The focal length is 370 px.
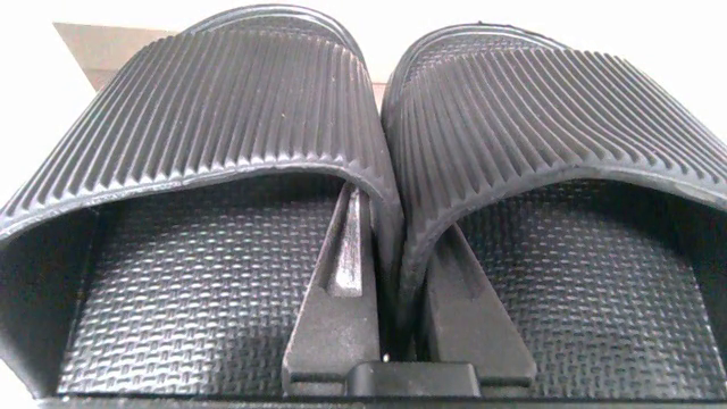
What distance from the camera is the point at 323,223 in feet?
0.379
